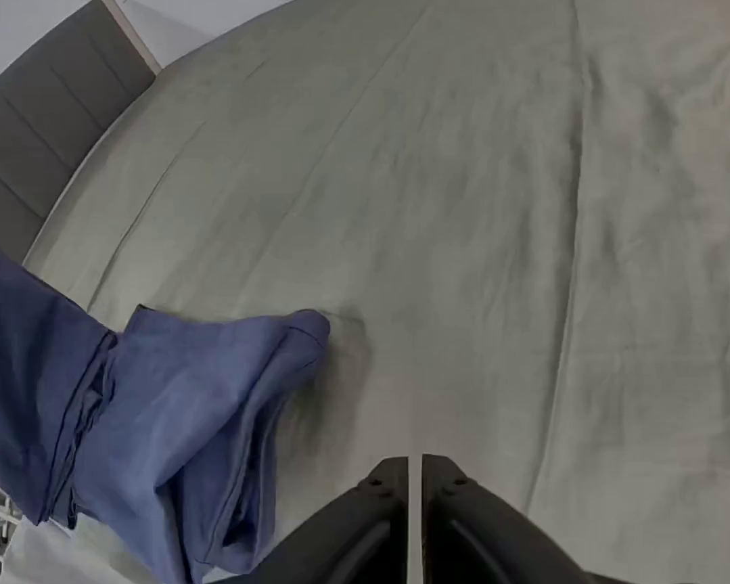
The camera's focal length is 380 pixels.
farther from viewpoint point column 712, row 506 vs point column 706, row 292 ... point column 706, row 292
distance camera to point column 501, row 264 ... 214 millimetres
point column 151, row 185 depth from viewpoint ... 476 millimetres
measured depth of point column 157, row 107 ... 721 millimetres
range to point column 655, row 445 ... 133 millimetres
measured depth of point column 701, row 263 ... 163 millimetres
